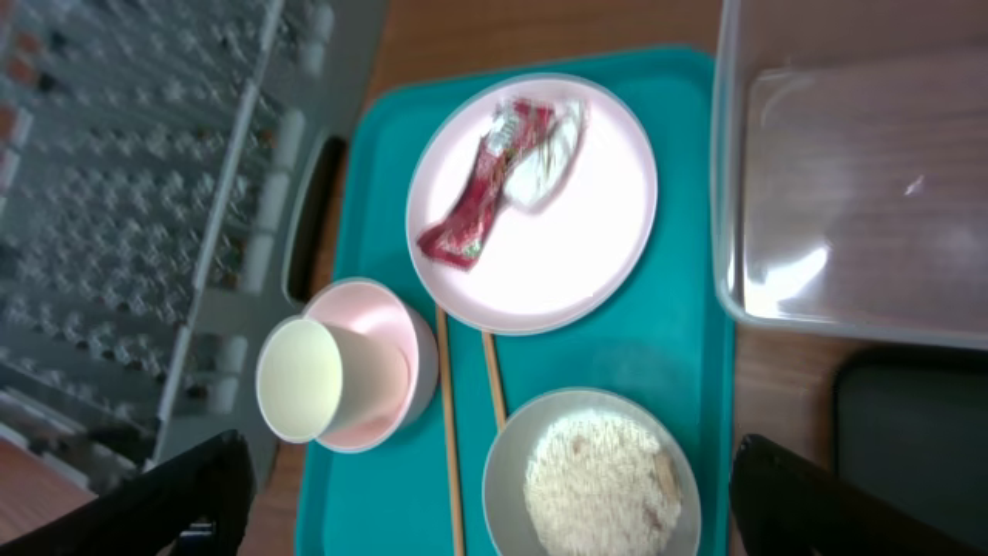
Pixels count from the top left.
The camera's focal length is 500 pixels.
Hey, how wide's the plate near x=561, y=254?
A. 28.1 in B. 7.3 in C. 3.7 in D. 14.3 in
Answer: B
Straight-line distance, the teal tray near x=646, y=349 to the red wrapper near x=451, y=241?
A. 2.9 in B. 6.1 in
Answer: B
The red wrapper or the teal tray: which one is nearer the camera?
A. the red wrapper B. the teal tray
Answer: B
